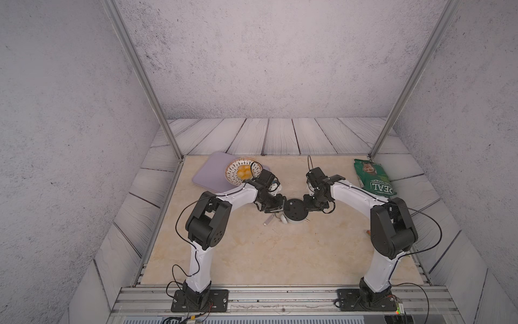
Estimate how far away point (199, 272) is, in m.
0.595
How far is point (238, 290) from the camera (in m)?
0.778
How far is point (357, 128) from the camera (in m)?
1.132
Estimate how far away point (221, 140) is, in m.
1.189
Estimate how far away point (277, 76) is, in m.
0.918
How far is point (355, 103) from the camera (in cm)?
101.2
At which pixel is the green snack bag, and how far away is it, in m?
(374, 179), 1.060 m
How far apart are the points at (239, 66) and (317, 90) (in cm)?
37.7
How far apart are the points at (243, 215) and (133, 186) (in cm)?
48.6
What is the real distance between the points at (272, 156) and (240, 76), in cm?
50.0
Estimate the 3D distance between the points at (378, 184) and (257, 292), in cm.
76.7
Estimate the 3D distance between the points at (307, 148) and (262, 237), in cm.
60.4
